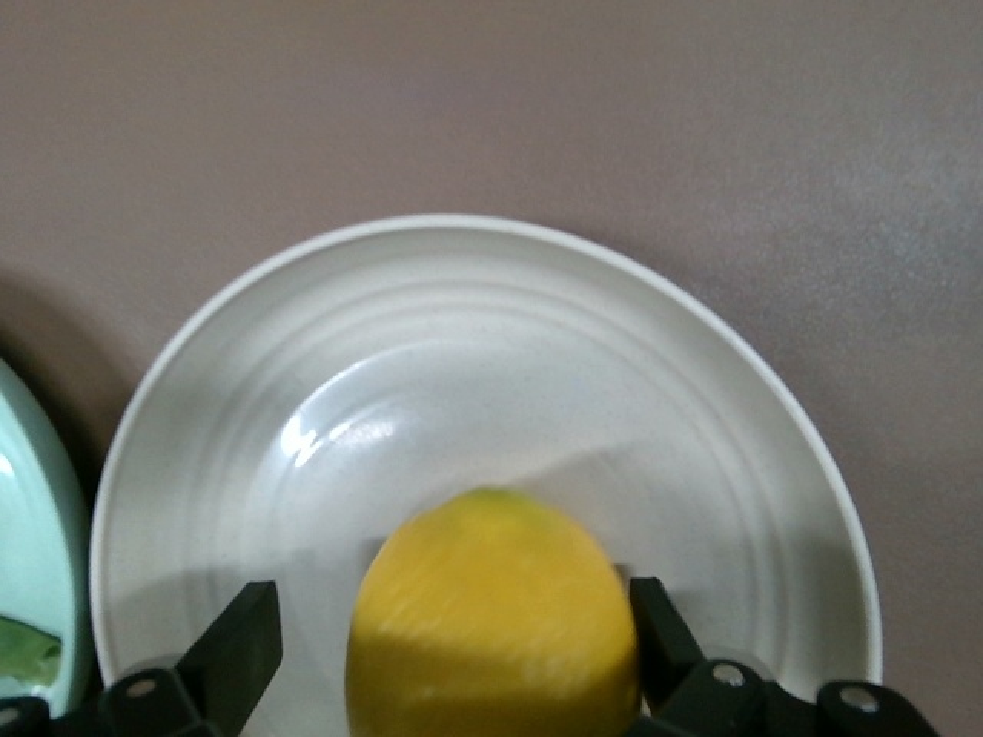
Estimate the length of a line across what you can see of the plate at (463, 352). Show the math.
Real size ≈ 19.4 cm
Opposite edges: (96, 499), (820, 440)
Size in pixels = √((820 - 96)² + (499 - 440)²) = 726 px
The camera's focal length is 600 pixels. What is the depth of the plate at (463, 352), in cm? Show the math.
Distance from the camera = focal length · real size / size in pixels = 600 · 19.4 / 726 = 16.0 cm
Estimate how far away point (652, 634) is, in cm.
12.6
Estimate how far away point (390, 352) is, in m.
0.166
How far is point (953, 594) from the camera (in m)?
0.145
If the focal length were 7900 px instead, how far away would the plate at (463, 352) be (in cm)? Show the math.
Distance from the camera = focal length · real size / size in pixels = 7900 · 19.4 / 726 = 211.1 cm
